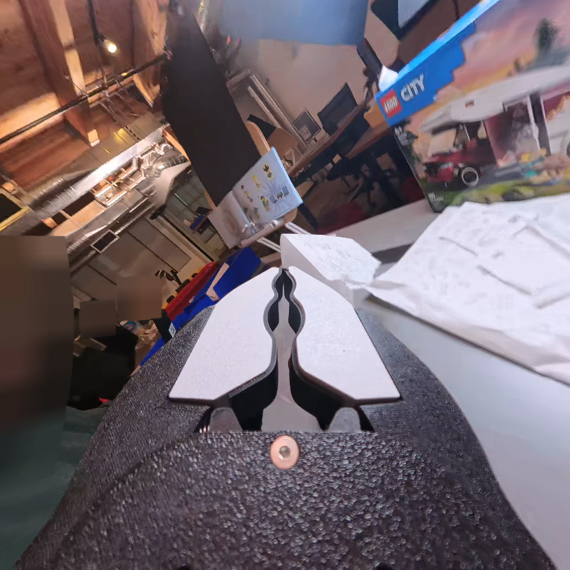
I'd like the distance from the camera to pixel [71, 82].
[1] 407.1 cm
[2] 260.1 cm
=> [2] 260.1 cm
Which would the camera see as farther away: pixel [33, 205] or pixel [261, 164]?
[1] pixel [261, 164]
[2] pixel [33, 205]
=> [2] pixel [33, 205]
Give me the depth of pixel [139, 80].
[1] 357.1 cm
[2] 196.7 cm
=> [1] 357.1 cm
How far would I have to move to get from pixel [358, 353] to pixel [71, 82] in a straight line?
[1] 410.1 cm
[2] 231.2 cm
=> [1] 410.1 cm
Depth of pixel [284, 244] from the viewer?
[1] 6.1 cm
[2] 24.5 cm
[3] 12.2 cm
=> [2] 24.5 cm
